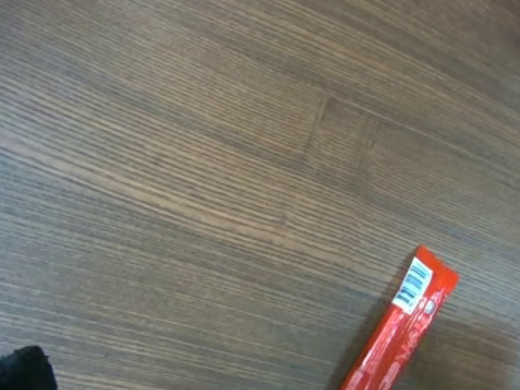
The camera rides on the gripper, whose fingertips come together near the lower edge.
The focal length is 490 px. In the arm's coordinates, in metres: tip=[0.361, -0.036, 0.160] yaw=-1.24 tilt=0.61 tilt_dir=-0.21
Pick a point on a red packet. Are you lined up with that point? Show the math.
Red packet: at (427, 284)
Where the gripper would land, going straight down: (186, 281)
Error right in the picture ≈ 0.151 m
Error up in the picture ≈ -0.006 m
Picture right, in the arm's axes = (cos(yaw), sin(yaw)) = (cos(-1.24), sin(-1.24)) = (0.325, -0.946)
Picture up, in the arm's axes = (-sin(yaw), cos(yaw)) = (0.946, 0.325)
Move = error right × picture right + error up × picture up = 0.151 × (0.325, -0.946) + (-0.006) × (0.946, 0.325) = (0.043, -0.145) m
Target = tip + move = (0.361, -0.036) + (0.043, -0.145) = (0.404, -0.181) m
Length of the move = √(0.043² + (-0.145)²) = 0.151 m
Lined up (within 0.02 m)? 0.151 ≥ 0.02, so no
